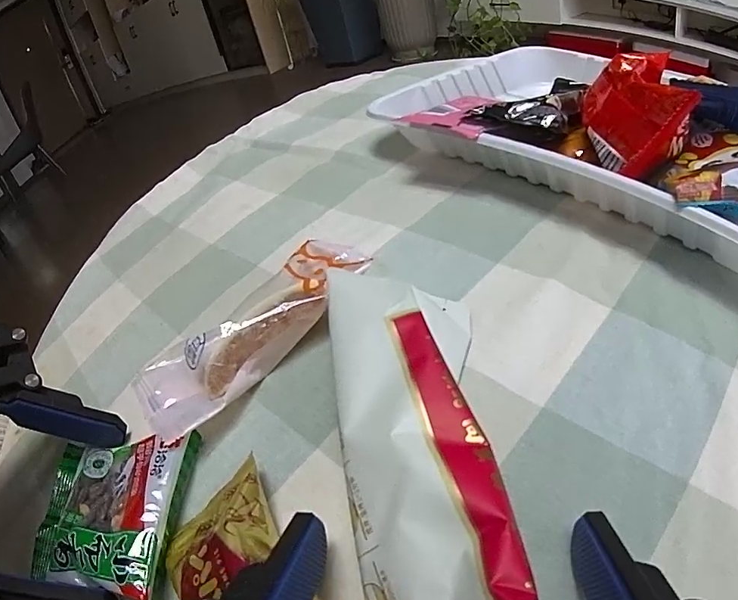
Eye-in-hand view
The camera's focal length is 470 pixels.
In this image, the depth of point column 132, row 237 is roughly 32.5cm.
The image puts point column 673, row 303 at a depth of 15.4cm.
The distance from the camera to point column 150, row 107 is 367.1cm.
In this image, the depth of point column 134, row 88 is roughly 403.6cm.
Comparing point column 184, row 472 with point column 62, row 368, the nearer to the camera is point column 184, row 472.
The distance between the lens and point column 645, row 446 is 11.7cm.
